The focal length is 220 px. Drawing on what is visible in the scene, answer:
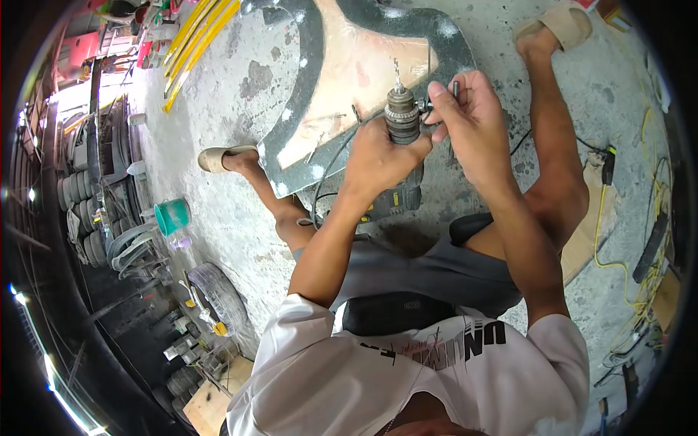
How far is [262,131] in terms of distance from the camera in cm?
82.7

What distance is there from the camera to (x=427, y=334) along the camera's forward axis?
0.31 metres

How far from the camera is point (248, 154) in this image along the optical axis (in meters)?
0.80

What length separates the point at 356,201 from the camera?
27.4 centimetres

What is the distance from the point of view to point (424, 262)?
16.31 inches

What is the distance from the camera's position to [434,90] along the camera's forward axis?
197 millimetres

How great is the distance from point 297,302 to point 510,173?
0.32 meters

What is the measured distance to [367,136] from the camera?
25.9 cm

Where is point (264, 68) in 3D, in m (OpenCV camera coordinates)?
(-0.341, -0.601, 0.727)

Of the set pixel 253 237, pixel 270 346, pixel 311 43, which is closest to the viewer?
pixel 270 346

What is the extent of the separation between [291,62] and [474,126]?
0.77 m

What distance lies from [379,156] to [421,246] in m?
0.53

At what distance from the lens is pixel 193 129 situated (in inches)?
41.59

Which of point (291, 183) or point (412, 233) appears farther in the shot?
point (412, 233)

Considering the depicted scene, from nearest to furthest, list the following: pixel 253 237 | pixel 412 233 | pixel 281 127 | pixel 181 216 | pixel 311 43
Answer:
pixel 311 43
pixel 281 127
pixel 412 233
pixel 253 237
pixel 181 216

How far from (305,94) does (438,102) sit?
1.346ft

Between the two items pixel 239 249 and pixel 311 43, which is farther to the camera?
pixel 239 249

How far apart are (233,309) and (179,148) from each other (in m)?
1.20

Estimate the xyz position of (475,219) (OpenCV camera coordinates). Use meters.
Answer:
(0.275, 0.010, 0.426)

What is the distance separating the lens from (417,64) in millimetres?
370

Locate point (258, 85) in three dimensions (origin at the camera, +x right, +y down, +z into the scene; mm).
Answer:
(-372, -541, 767)

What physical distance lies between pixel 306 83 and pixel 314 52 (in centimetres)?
8.8
